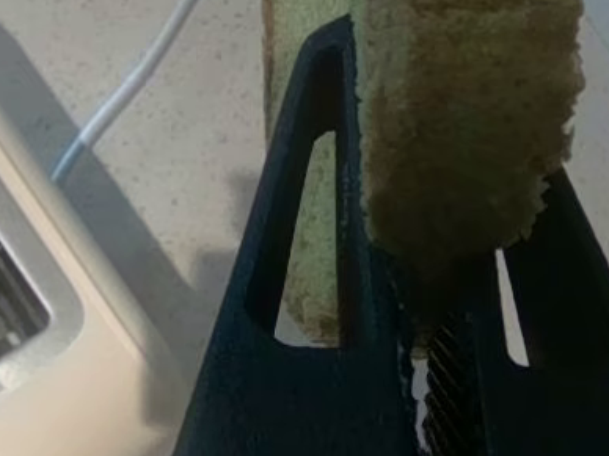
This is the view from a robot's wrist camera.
Q1. Hey, which is nearer the camera, the spot at pixel x=36, y=361 or the spot at pixel x=244, y=149?
A1. Going with the spot at pixel x=36, y=361.

Q2. Hey, which is nearer the camera, the spot at pixel x=68, y=361 or the spot at pixel x=167, y=86?
A2. Going with the spot at pixel x=68, y=361.

Q3. the depth at the spot at pixel x=22, y=157, in m? A rough figure will do.
A3. Close to 0.35 m.

Q4. What is the true 3D distance from the spot at pixel x=167, y=86 to the spot at pixel x=244, y=149, in m? A rough figure will do.
A4. They're about 0.05 m apart.

Q5. Give me the direct distance from the spot at pixel x=68, y=361 to the spot at pixel x=36, y=361. I need it in m. A rough figure will do.
A5. About 0.01 m apart.

